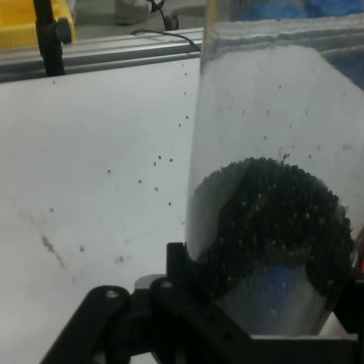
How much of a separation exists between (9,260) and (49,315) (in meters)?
0.064

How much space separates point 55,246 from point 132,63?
44.3cm

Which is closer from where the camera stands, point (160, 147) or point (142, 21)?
point (160, 147)

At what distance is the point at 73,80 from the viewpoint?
1.853 ft

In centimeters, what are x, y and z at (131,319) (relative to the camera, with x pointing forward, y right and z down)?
(12.6, -1.4, 3.8)

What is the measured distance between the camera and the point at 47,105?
1.711ft

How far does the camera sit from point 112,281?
33.9cm

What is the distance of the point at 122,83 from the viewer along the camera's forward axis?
1.838ft

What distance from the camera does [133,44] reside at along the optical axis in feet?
2.464

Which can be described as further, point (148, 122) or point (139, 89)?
point (139, 89)

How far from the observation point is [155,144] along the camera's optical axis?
18.39 inches

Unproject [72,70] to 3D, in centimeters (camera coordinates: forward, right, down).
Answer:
(71.0, -16.9, -17.3)

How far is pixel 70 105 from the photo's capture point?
52.1 centimetres

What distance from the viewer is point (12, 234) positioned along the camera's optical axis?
375 millimetres

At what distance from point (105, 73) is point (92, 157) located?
171 mm

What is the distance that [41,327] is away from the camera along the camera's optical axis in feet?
1.021

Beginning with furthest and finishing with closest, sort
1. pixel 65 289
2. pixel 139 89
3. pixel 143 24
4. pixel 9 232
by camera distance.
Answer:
pixel 143 24, pixel 139 89, pixel 9 232, pixel 65 289

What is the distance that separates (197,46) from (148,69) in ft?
0.671

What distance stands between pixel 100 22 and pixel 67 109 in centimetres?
168.3

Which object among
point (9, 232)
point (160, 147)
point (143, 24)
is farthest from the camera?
point (143, 24)

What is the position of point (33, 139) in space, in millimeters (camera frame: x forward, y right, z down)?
(471, -152, -43)

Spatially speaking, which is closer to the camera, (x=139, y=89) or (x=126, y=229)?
(x=126, y=229)
